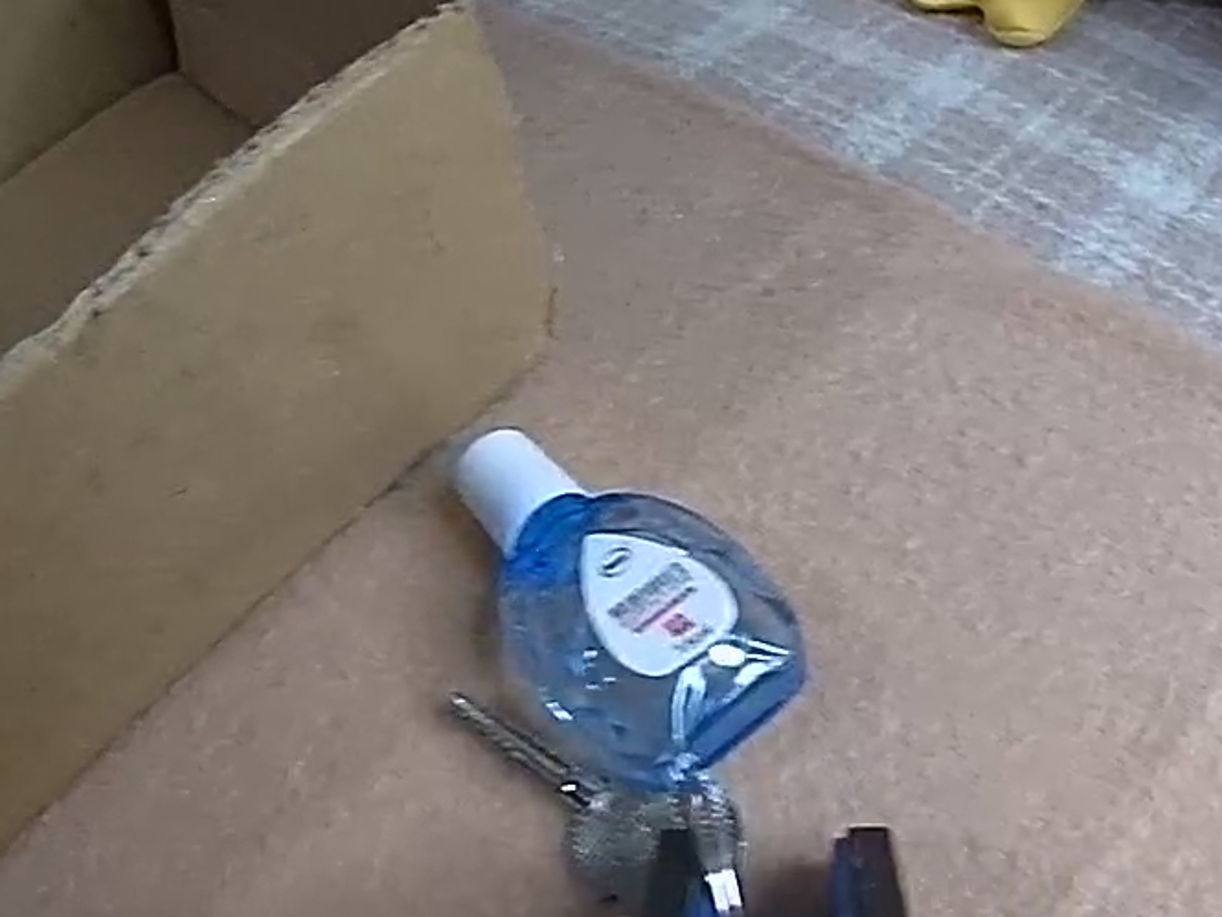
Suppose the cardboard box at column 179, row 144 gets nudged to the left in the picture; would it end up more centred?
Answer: no
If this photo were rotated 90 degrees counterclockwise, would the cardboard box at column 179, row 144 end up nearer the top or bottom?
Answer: bottom
